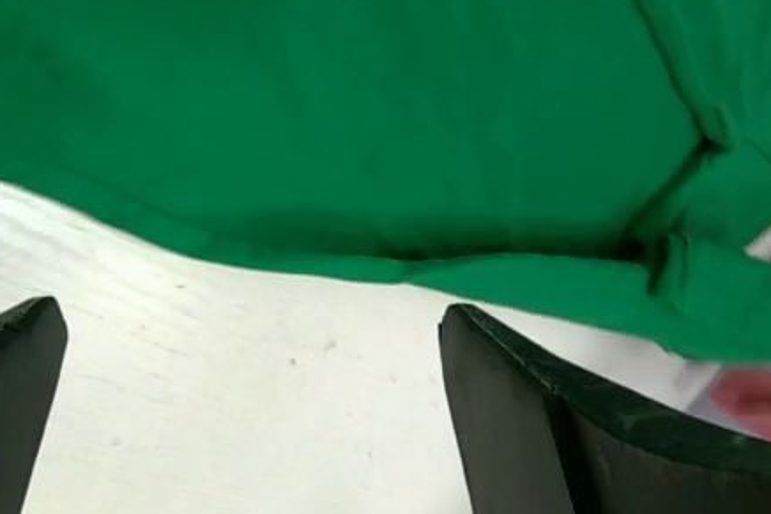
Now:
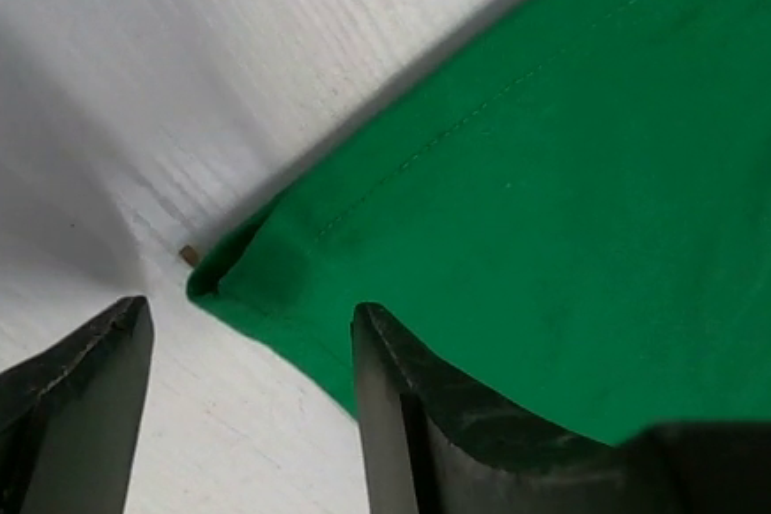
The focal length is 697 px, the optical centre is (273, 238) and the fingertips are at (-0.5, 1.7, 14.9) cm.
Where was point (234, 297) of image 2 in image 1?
out of view
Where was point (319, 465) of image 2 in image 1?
[138, 302]
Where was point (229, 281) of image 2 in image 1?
out of view
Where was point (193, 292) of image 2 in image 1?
out of view
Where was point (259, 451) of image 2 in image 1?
[71, 306]
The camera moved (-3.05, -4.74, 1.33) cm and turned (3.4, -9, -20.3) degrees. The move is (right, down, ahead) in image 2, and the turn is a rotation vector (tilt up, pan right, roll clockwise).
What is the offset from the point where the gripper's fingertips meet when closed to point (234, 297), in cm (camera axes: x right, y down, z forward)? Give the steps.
Same point in image 1: out of view, so can't triangulate
Estimated depth ≈ 15.7 cm
Right of the camera = (x - centre x) · depth / focal length = (234 - 273) · 15.7 / 697 = -0.9 cm
Down from the camera = (y - centre y) · depth / focal length = (297 - 238) · 15.7 / 697 = 1.3 cm
From the fingertips = (right, down, depth) - fingertips = (-0.9, 1.3, 15.7) - (-0.5, 1.7, 14.9) = (-0.4, -0.4, 0.8) cm
Between the fingers? maybe
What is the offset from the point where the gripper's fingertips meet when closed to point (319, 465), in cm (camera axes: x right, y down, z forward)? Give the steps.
Same point in image 1: (138, 302)
Lens distortion: small
With the camera's turn undone = (138, 302) rotated by (-3.4, 9, 20.3) degrees = (226, 310)
Parallax in y = 310 - 465 = -155 px
Pixels from centre = 310 - 238 = 72 px
Depth = (focal length · move down - pixels from centre · move ahead) / parallax = (697 · (-4.74) - 72 · 1.33) / (-155) = (-3303.78 - 95.76) / (-155) = -3399.54 / (-155) = 21.9 cm
Right of the camera = (x - centre x) · depth / focal length = (319 - 273) · 21.9 / 697 = 1.4 cm
Down from the camera = (y - centre y) · depth / focal length = (465 - 238) · 21.9 / 697 = 7.1 cm
From the fingertips = (right, down, depth) - fingertips = (1.4, 7.1, 21.9) - (-0.5, 1.7, 14.9) = (1.9, 5.4, 7.0) cm
Between the fingers? no
